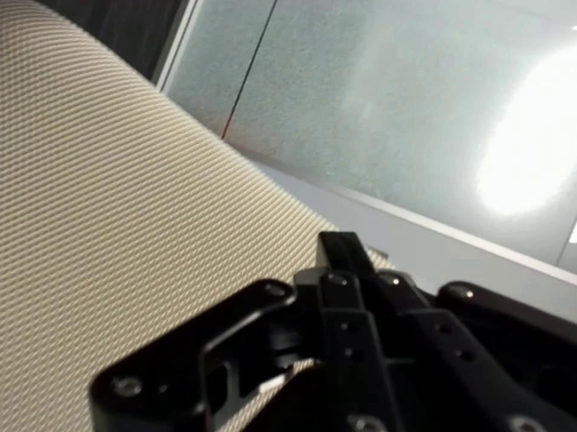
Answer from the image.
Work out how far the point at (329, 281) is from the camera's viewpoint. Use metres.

Approx. 0.127 metres

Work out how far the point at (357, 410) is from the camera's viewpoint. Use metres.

Approx. 0.072 metres

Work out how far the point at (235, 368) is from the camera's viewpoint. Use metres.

Approx. 0.111 metres

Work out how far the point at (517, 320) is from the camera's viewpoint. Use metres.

Approx. 0.111 metres

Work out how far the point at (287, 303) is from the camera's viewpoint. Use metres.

Approx. 0.118 metres

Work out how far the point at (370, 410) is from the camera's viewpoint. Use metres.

Approx. 0.072 metres

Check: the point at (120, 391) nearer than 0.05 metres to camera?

No

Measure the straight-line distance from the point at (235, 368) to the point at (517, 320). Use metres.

Approx. 0.070 metres

